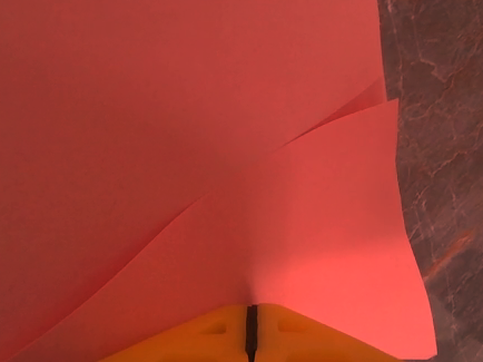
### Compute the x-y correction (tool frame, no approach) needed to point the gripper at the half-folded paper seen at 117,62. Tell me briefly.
20 mm left and 57 mm up in the gripper's frame.

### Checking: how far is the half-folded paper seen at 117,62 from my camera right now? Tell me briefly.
Approximately 64 mm.

